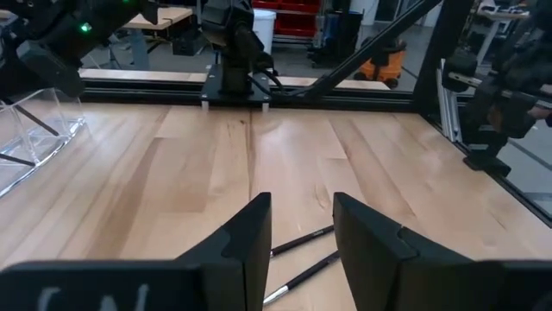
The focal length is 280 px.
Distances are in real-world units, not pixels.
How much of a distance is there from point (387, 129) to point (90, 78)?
1.852 feet

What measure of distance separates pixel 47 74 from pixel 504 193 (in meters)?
0.54

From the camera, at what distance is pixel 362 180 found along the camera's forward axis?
360 mm

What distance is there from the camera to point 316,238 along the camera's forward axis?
0.905 feet

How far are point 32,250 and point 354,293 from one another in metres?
0.29

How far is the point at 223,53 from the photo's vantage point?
1.541 ft

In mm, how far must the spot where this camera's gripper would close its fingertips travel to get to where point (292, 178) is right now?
243

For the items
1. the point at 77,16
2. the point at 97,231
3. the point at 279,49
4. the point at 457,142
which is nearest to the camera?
the point at 97,231

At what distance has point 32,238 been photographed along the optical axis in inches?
9.86

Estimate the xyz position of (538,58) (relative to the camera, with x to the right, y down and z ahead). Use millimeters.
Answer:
(302, -116, 322)

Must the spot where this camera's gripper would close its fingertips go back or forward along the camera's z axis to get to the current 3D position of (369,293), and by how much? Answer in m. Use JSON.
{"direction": "back", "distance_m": 0.035}

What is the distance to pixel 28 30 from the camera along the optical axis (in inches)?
11.00

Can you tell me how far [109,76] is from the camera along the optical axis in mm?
579

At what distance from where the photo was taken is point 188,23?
1881 millimetres

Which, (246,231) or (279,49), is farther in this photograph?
(279,49)

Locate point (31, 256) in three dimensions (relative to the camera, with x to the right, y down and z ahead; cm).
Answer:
(-21.1, 8.4, 23.6)

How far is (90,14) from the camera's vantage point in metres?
0.31

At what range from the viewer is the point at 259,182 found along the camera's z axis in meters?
0.34

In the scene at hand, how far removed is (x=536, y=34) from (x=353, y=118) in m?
0.26

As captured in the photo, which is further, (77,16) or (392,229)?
(77,16)

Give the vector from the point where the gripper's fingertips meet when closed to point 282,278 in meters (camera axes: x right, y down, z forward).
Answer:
(-0.007, 0.083, 0.128)

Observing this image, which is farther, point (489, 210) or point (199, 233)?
point (489, 210)

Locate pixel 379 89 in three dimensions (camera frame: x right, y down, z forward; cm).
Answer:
(21.5, -14.5, 58.9)

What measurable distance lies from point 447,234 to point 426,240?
274mm

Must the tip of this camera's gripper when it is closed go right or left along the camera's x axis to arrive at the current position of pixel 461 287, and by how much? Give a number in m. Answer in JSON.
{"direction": "right", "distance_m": 0.018}

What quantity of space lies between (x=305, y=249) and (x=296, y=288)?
42 mm

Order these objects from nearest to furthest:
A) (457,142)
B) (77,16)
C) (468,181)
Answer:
(77,16) → (468,181) → (457,142)
